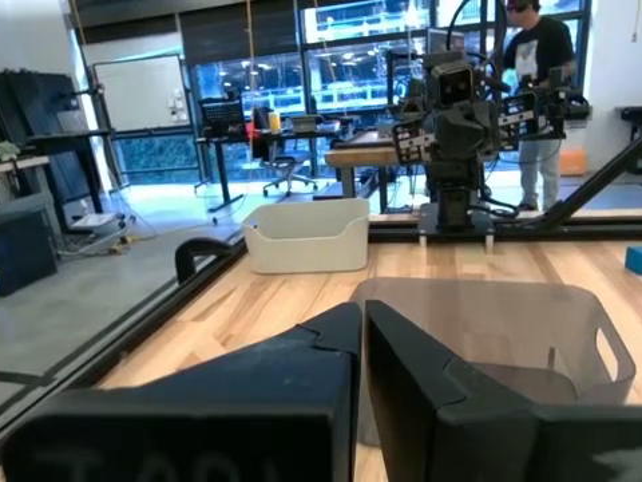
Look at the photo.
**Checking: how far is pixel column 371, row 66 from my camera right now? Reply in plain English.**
4.10m or so.

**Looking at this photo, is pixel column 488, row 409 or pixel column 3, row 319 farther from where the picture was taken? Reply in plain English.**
It's pixel column 3, row 319.

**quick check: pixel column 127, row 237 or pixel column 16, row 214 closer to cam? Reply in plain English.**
Pixel column 16, row 214 is closer to the camera.

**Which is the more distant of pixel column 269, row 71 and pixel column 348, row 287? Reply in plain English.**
It would be pixel column 269, row 71.

